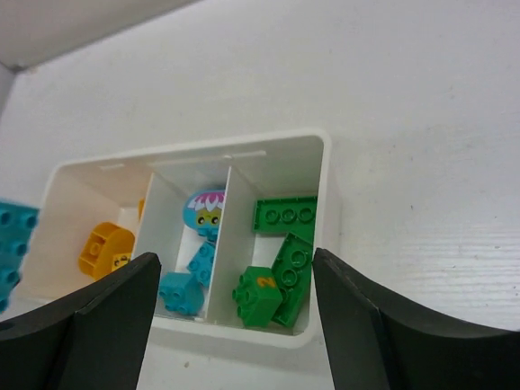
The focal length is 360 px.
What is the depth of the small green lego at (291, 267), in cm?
26.6
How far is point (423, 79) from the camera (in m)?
0.317
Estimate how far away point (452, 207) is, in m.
0.271
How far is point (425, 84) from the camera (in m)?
0.315
